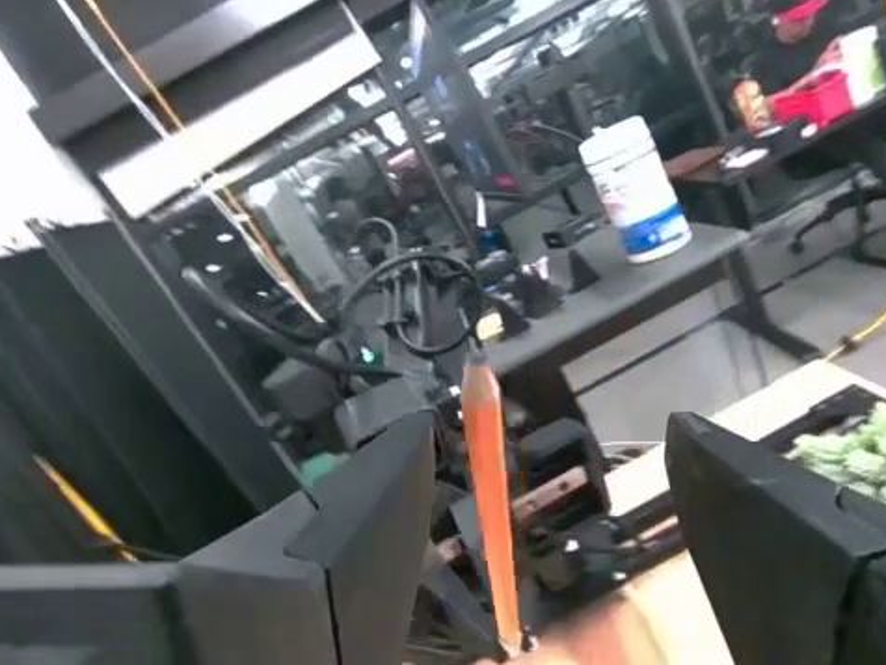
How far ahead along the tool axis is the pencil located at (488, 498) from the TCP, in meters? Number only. 0.020
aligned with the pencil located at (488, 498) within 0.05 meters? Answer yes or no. Yes.
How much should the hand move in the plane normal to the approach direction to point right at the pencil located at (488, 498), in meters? 0.014 left, then 0.029 down
